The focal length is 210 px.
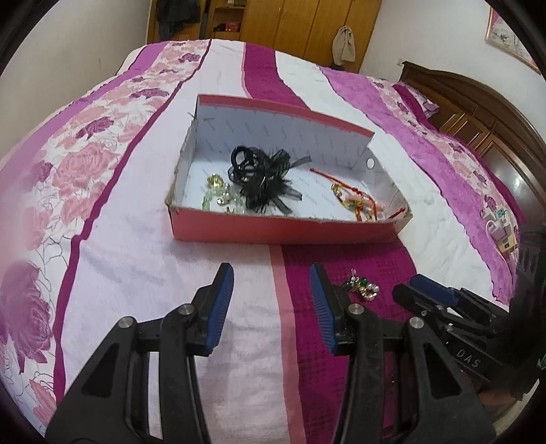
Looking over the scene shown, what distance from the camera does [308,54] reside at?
1957mm

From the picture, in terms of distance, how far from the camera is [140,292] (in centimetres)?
14.0

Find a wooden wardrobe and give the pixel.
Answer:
(307, 24)

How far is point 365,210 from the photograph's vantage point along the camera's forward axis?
0.890 feet

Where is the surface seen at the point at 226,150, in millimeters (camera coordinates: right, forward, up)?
(-63, 293, 99)

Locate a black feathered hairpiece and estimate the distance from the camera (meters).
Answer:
[264,177], 0.218 meters

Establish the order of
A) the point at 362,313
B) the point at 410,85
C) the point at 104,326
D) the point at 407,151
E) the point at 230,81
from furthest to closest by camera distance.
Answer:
the point at 410,85 > the point at 230,81 > the point at 407,151 > the point at 104,326 > the point at 362,313

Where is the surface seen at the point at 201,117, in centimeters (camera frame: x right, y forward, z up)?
(-8.9, 24.5, 13.3)

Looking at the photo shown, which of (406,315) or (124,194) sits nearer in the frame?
(406,315)

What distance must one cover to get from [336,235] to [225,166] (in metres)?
0.17

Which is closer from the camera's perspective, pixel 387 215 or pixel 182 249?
pixel 182 249

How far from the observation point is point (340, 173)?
1.079 ft

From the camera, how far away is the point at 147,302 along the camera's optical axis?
0.14 meters

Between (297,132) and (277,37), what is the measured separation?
2464 millimetres

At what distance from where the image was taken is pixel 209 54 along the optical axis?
2.593 ft

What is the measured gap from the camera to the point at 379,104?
961 mm

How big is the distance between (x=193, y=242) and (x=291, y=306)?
0.11 m

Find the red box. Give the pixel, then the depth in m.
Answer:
[283, 232], 0.186 m

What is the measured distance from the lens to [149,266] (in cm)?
15.8

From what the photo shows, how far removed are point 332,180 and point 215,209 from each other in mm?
184
